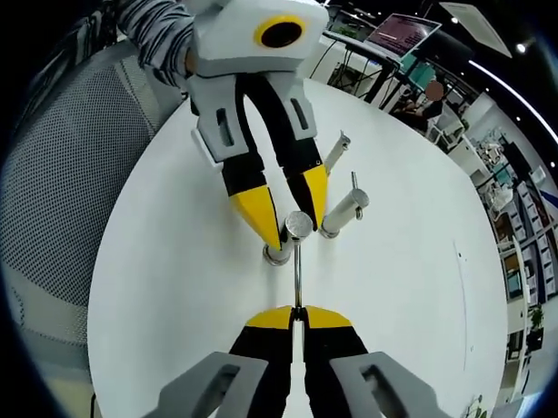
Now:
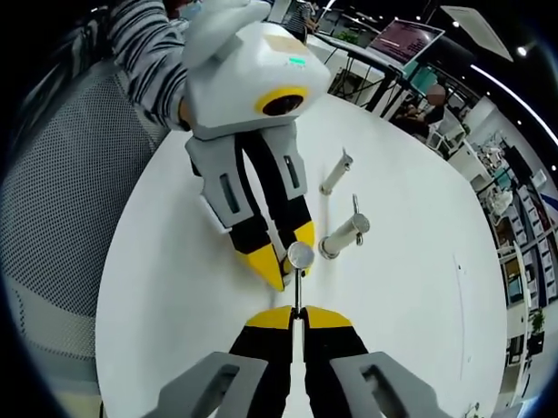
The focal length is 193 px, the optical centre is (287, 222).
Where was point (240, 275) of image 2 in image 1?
[237, 253]
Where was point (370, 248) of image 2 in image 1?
[369, 230]
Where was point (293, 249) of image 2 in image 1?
[291, 218]
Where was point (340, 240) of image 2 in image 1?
[339, 217]
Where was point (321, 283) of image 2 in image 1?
[320, 262]
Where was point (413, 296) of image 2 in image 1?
[414, 281]
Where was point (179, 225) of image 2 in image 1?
[177, 204]
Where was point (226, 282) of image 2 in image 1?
[223, 260]
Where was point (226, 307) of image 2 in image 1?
[223, 286]
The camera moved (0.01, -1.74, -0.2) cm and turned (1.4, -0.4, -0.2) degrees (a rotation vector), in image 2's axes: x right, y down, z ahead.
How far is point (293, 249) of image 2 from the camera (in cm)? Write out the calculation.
In image 1: (291, 218)
Lens distortion: small
Corrected for the turn = (291, 218) rotated by (-1.4, 0.4, 0.2) degrees = (292, 223)
Shift in y = 223 - 249 = -26 px
Pixels from centre = 223 - 222 = 1 px
Depth = (focal length * move down - pixels from centre * move ahead) / shift = (193 * (-1.74) - 1 * (-0.2)) / (-26) = (-335.82 - (-0.2)) / (-26) = -335.62 / (-26) = 12.9 cm
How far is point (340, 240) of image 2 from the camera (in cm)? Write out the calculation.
In image 1: (339, 217)
Lens distortion: small
Corrected for the turn = (339, 217) rotated by (-1.4, 0.4, 0.2) degrees = (340, 222)
Shift in y = 222 - 240 = -18 px
Pixels from centre = 222 - 222 = 0 px
Depth = (focal length * move down - pixels from centre * move ahead) / shift = (193 * (-1.74) - 0 * (-0.2)) / (-18) = (-335.82 - 0) / (-18) = -335.82 / (-18) = 18.7 cm
